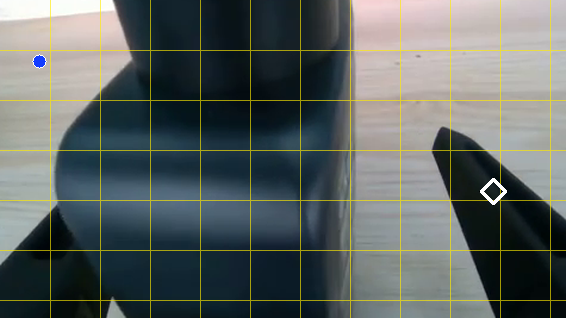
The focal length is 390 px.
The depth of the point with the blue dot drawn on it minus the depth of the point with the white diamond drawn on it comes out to 10.4 inches.
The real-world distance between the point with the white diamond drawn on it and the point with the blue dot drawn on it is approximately 15.8 inches.
